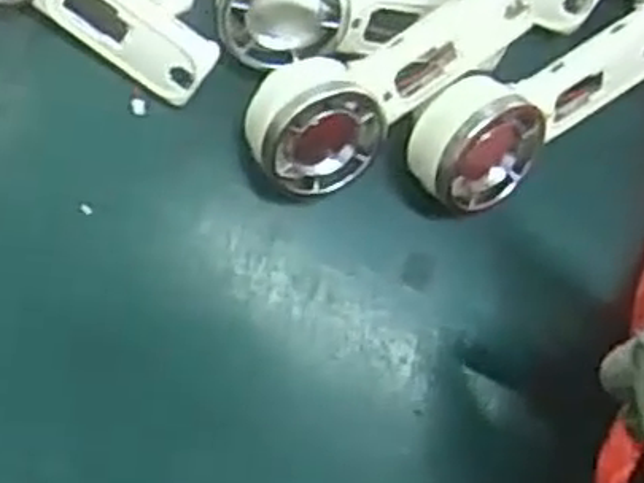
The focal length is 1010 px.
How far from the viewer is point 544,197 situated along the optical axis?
341 mm

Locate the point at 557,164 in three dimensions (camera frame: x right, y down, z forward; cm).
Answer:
(7.7, -2.5, 34.2)

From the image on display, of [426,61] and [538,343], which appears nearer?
[426,61]

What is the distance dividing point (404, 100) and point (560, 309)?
0.091 metres

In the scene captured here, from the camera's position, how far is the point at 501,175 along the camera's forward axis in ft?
1.049

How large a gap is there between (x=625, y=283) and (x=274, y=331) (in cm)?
11.8

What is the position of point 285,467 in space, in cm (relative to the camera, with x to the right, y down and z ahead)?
(-1.3, 8.2, 36.5)

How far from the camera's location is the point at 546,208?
0.342 m

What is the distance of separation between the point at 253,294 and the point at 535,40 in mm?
127

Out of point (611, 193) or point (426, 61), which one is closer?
point (426, 61)

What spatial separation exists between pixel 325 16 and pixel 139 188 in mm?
89

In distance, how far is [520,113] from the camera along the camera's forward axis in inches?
12.23

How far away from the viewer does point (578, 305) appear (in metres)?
0.344

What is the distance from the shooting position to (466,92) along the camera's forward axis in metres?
0.307

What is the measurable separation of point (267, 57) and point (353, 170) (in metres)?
0.044

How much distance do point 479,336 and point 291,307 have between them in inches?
2.51

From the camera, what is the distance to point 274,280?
34.9 centimetres

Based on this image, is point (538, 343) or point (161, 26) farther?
point (538, 343)

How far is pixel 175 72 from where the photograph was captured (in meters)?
0.311

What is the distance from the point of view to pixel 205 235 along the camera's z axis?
1.150 ft

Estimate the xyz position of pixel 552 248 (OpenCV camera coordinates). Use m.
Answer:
(0.075, 0.003, 0.342)
